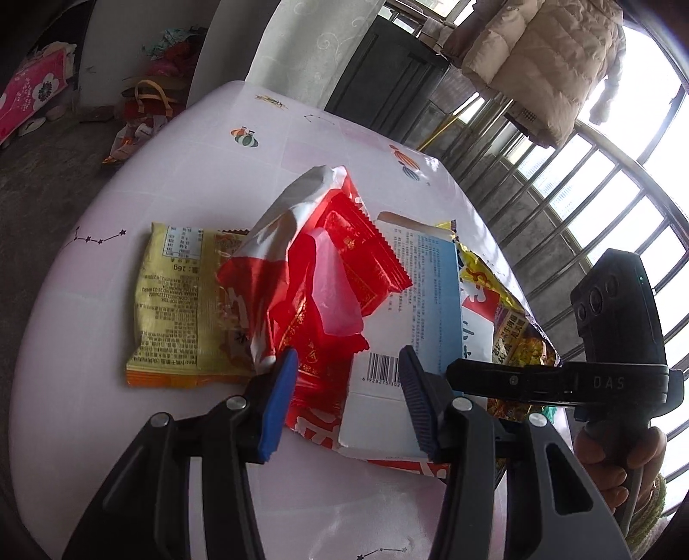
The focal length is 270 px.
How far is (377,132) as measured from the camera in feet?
2.761

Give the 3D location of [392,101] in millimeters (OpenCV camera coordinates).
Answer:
(168, -663, 741)

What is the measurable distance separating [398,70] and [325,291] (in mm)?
928

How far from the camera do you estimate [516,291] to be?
14.16 inches

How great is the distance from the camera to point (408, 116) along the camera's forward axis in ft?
2.594

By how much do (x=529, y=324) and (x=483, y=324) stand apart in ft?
0.180

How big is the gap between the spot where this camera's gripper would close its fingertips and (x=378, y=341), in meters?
0.021

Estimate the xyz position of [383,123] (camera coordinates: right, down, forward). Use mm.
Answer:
(143, -606, 813)

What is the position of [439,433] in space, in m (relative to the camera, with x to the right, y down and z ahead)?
(0.026, 0.040, 0.063)

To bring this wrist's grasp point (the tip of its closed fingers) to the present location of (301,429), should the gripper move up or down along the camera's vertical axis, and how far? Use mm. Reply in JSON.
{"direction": "down", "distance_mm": 36}

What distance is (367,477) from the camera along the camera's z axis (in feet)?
0.406

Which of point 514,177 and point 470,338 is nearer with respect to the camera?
point 470,338

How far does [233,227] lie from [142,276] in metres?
0.083

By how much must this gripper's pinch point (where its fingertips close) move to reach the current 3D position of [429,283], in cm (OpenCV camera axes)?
(5.6, -4.0, 3.6)

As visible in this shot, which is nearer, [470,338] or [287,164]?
[470,338]

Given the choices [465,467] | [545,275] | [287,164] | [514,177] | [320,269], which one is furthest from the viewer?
[514,177]

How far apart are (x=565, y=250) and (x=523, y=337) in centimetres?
95.4

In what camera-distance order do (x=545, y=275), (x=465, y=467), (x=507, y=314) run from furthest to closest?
(x=545, y=275), (x=507, y=314), (x=465, y=467)

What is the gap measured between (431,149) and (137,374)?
5.792 feet

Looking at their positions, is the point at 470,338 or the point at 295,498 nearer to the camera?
the point at 295,498

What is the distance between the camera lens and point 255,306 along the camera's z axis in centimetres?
9.5

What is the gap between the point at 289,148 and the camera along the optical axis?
11.40 inches

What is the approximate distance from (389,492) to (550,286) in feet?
3.530

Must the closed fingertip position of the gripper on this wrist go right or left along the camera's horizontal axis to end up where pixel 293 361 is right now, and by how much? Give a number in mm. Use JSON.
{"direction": "left", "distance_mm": 19}

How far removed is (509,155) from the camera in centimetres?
106.2

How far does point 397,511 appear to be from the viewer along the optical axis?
11.6 cm

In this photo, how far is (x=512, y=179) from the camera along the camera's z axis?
102.9 centimetres
